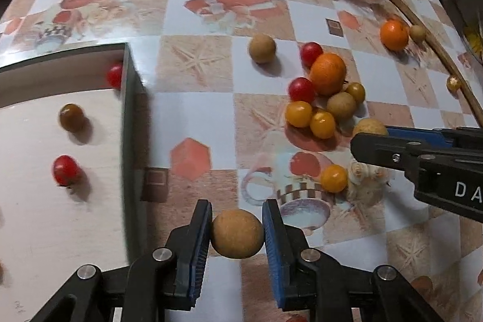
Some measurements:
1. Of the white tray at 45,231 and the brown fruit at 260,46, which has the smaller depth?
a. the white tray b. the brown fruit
a
